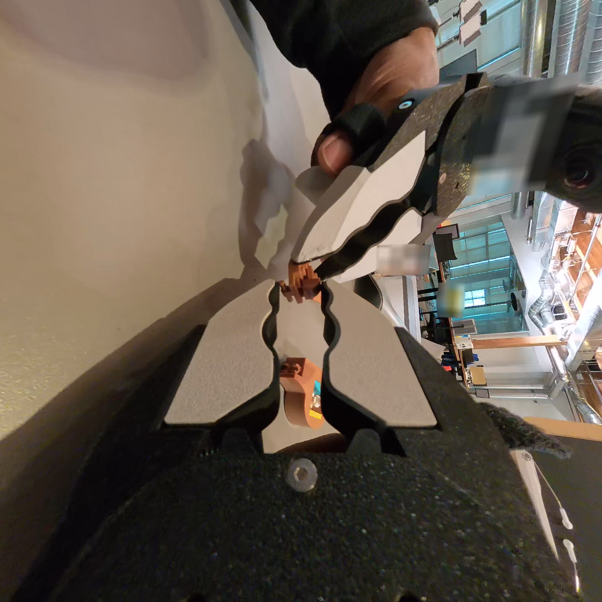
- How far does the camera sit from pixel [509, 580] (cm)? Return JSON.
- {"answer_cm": 3.8}
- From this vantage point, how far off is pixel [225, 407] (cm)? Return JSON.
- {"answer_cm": 6.6}
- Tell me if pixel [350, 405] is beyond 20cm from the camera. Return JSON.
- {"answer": false}
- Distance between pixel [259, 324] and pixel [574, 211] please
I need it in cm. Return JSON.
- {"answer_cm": 678.6}
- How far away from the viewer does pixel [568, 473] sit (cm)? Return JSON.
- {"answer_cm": 41.4}
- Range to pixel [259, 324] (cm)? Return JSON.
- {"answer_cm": 9.5}
